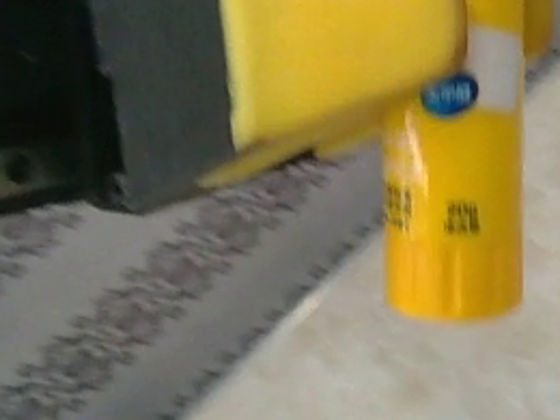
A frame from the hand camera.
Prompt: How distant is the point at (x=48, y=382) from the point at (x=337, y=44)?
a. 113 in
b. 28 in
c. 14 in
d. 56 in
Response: b

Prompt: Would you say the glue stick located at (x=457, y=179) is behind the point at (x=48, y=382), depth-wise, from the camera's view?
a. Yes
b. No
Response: b

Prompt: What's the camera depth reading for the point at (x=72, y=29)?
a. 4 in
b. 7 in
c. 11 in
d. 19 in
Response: b

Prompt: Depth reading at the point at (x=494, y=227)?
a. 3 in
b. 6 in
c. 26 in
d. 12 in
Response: b

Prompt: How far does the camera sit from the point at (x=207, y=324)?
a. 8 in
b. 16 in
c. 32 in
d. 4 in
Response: c

